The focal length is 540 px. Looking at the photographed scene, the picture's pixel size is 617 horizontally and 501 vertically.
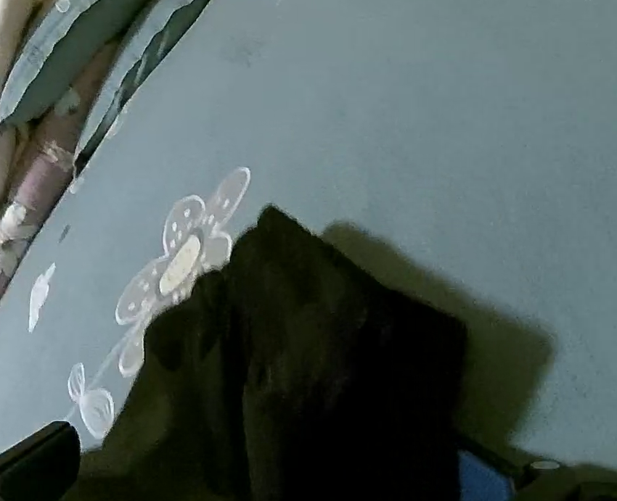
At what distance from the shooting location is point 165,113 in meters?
0.607

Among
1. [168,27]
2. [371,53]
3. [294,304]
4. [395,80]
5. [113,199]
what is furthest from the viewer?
[168,27]

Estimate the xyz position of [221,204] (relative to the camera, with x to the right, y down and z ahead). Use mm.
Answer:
(-56, -30, 348)

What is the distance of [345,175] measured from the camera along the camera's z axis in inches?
10.02

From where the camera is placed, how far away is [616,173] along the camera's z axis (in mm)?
144

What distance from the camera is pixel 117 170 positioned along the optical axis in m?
0.640

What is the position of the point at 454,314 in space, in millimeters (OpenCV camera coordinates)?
(46, 19, 165)

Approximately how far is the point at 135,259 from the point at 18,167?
26.84 inches

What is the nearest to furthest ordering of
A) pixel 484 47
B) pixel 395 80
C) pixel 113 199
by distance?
pixel 484 47 → pixel 395 80 → pixel 113 199

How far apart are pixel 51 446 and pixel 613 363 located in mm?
138

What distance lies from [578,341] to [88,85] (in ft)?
3.170

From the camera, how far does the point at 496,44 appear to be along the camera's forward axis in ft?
0.719

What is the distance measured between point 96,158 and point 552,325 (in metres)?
0.821

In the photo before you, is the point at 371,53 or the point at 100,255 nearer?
the point at 371,53

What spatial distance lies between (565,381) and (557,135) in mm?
87

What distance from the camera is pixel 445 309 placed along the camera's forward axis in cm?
16.9

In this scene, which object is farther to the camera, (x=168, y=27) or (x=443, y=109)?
(x=168, y=27)

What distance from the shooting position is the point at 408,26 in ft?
0.935

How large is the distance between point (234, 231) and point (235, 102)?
171 millimetres

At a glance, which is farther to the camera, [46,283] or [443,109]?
[46,283]

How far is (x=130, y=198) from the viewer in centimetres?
53.2

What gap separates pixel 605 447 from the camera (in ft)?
0.357

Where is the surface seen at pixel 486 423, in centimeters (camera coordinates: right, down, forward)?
(4.9, 4.6, 13.6)
